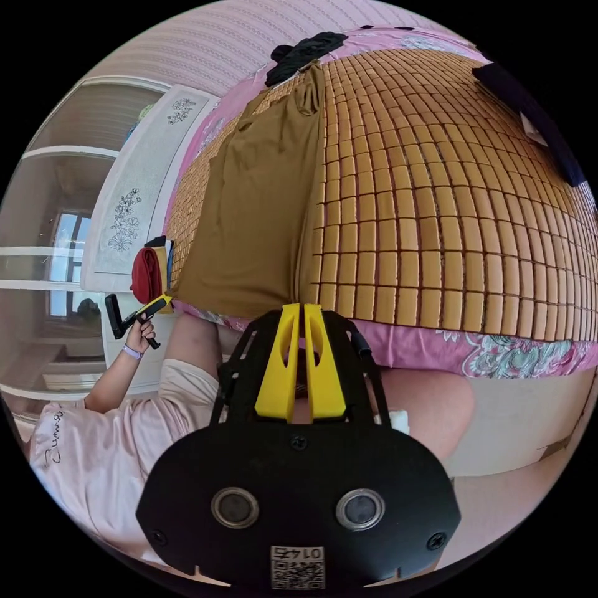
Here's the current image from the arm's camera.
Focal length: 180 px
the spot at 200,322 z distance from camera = 50.4 centimeters
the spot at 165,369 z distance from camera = 36.7 centimeters
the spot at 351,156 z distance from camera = 18.4 centimeters
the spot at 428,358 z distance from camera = 14.9 centimeters
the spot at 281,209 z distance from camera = 24.8 centimeters
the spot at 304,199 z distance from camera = 22.6 centimeters
